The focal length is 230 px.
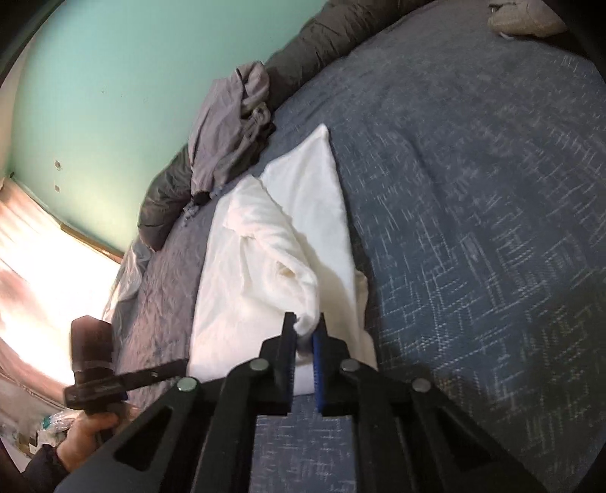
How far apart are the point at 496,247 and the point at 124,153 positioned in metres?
1.666

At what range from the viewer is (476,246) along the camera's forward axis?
0.332ft

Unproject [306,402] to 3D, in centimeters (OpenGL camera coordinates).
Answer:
(0.1, -9.3, -13.2)

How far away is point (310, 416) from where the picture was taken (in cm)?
12.4

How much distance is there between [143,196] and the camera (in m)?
1.276

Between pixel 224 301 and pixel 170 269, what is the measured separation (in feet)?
1.672

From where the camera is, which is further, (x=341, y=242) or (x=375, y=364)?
(x=341, y=242)

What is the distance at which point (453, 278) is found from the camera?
0.106 m

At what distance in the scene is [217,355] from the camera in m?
0.211

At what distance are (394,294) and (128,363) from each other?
3.101ft

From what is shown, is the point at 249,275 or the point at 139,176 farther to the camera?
the point at 139,176

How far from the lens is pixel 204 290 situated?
314mm

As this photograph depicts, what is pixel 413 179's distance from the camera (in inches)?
6.23

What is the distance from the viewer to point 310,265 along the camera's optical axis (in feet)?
0.590

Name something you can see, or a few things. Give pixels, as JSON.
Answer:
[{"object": "white garment", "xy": [273, 266]}]

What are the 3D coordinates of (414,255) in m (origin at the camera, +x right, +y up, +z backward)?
(0.068, 0.003, -0.132)

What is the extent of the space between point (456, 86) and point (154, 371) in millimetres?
441

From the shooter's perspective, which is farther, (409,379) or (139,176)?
(139,176)
